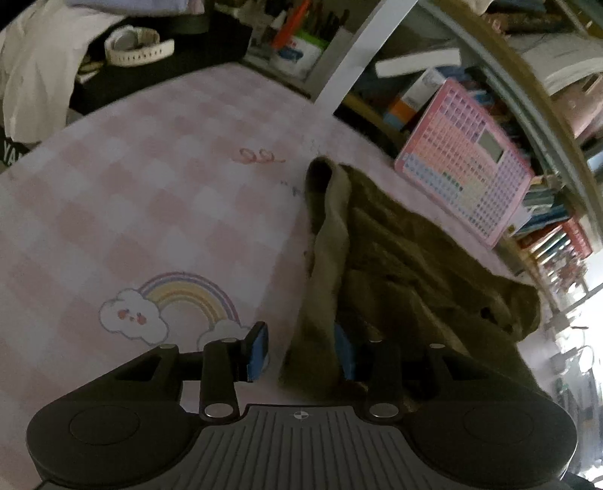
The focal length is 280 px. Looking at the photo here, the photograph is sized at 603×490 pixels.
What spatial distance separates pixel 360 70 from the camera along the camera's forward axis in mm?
379

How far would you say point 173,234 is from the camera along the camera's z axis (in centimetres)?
17.5

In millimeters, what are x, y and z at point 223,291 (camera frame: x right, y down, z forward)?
(-50, 20, 173)

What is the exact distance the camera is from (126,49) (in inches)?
8.41

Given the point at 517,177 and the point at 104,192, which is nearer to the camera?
the point at 104,192

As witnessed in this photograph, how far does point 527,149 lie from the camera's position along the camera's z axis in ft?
1.41

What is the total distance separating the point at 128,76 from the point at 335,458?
36.0 centimetres

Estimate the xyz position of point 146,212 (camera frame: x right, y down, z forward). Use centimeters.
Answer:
(-10.8, -3.3, 17.3)

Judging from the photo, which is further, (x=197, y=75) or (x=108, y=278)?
(x=197, y=75)

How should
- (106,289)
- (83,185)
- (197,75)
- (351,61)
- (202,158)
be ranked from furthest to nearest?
(351,61), (197,75), (202,158), (83,185), (106,289)

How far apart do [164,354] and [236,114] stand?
11.76 inches

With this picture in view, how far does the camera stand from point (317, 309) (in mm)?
169

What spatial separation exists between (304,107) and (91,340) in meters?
0.43

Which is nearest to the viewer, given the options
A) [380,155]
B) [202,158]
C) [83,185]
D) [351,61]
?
[83,185]

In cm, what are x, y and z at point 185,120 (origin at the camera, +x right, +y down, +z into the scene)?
(-11.9, -14.3, 24.6)

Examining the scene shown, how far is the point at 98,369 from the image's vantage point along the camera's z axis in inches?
4.28

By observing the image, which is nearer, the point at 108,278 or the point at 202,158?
the point at 108,278

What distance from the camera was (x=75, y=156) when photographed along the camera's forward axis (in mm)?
159

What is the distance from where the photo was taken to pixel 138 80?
230mm

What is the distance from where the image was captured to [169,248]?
0.17m

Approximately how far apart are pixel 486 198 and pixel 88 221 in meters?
0.61

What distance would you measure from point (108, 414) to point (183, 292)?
4.50 inches

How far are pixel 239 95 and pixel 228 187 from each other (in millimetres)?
195
